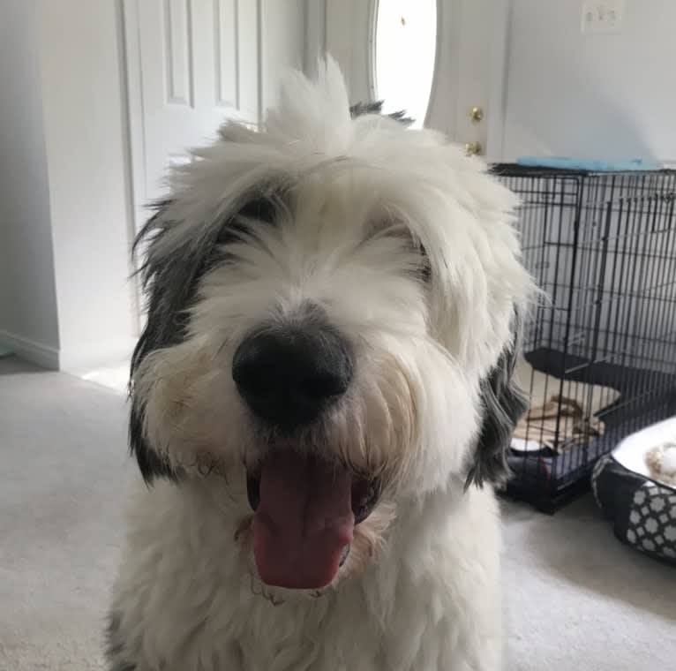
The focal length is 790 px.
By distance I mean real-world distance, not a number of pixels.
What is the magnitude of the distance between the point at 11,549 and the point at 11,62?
2.22 m

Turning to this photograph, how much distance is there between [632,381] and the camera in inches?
118

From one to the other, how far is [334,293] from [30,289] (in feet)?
10.2

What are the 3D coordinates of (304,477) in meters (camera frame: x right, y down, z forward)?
(-0.04, 0.16, 0.89)

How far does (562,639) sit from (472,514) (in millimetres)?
870

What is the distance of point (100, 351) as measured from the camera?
3695mm

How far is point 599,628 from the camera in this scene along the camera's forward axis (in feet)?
6.03

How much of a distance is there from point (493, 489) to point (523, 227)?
7.15 ft

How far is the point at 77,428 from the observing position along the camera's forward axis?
290cm

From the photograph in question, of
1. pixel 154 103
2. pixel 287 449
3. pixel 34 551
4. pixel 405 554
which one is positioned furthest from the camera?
pixel 154 103

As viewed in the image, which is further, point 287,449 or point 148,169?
point 148,169

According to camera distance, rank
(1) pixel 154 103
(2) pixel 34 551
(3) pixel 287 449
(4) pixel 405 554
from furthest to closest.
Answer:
(1) pixel 154 103 > (2) pixel 34 551 > (4) pixel 405 554 > (3) pixel 287 449

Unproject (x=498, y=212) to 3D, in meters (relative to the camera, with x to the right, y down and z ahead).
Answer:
(0.21, -0.16, 1.03)

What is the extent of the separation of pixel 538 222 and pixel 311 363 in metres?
2.81

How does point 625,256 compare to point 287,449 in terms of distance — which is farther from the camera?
point 625,256

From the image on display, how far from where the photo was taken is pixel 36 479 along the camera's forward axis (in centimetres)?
247

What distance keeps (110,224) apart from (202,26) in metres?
1.03

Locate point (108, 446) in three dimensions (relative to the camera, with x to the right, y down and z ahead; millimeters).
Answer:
(-800, 385, 2746)

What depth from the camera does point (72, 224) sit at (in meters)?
3.47

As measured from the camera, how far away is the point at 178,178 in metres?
1.01

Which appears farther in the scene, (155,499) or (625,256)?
(625,256)

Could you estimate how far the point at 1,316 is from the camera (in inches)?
154

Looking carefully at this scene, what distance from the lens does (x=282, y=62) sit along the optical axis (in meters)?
4.08
